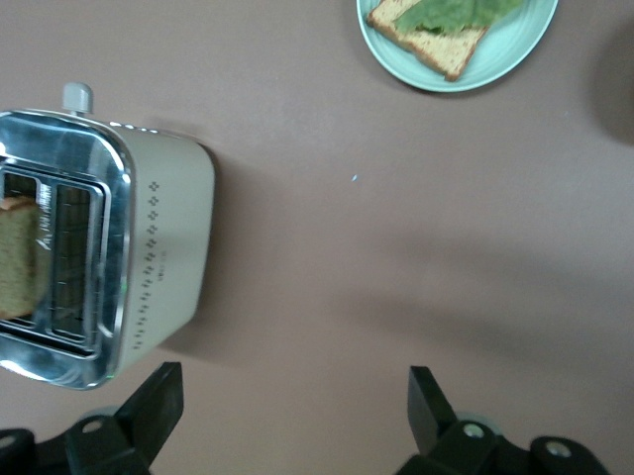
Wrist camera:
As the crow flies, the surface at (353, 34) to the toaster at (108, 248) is 34 cm.
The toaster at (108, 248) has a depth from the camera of 32 cm.
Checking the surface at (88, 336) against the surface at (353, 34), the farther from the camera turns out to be the surface at (353, 34).
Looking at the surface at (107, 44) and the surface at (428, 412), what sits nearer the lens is the surface at (428, 412).
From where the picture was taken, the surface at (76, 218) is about 34 cm away.
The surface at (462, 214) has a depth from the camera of 44 cm.
